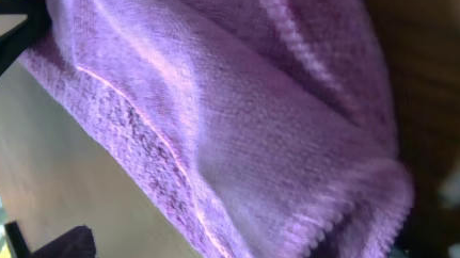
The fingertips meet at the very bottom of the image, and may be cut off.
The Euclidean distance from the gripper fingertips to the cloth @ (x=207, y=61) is 2.1 in.
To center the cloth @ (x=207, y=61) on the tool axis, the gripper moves 0.2 in left and 1.8 in up.
